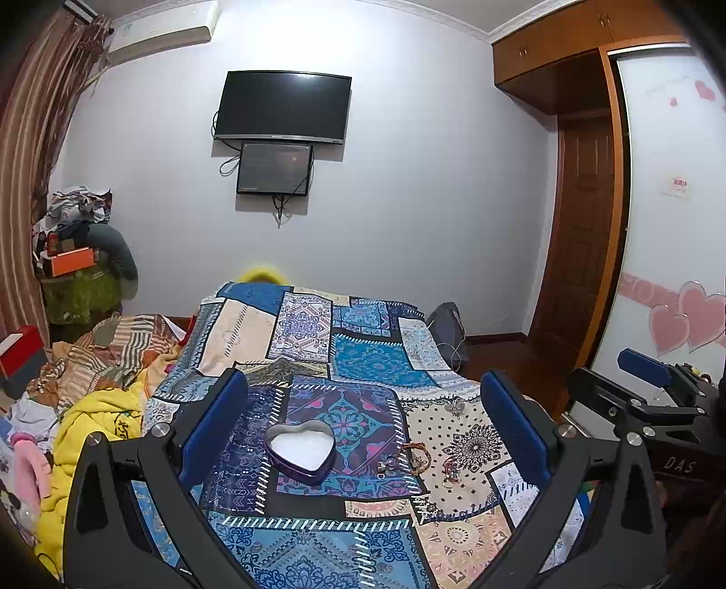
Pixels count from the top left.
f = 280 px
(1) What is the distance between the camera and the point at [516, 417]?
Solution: 0.080 metres.
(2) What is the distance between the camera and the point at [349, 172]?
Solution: 1.450 metres.
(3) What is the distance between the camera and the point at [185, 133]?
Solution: 1.146 metres.
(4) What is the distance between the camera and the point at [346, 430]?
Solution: 0.389 metres.
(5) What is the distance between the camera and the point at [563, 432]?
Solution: 0.063 metres.
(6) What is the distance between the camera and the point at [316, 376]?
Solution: 0.526 metres.
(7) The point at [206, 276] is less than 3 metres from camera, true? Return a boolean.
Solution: True
